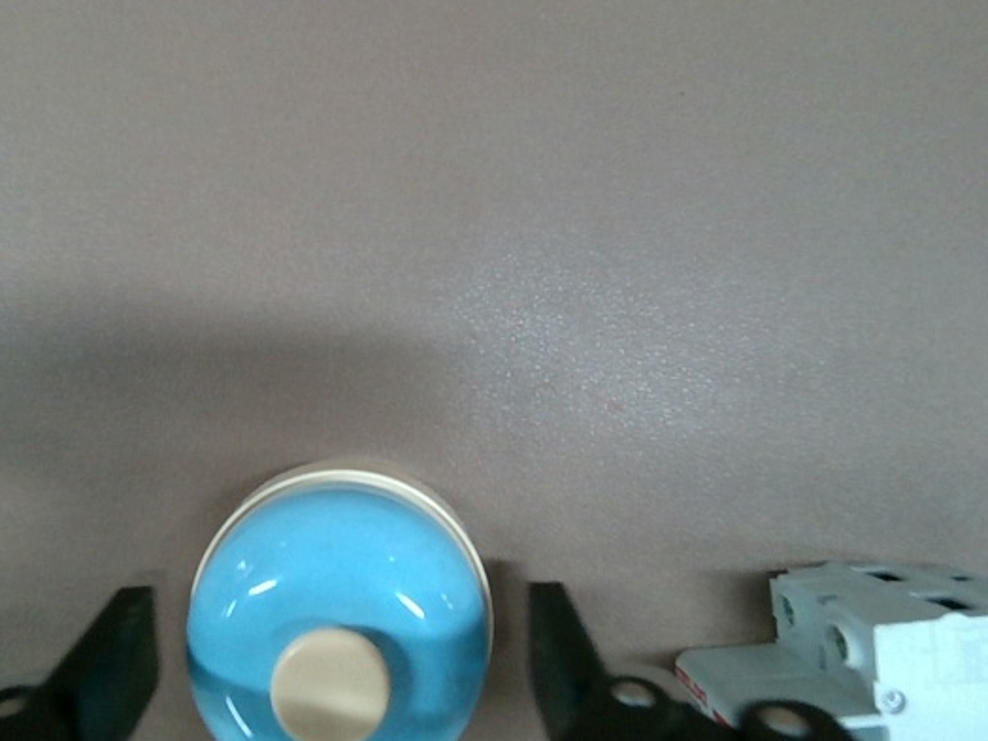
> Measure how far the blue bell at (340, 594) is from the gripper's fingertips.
4.1 centimeters
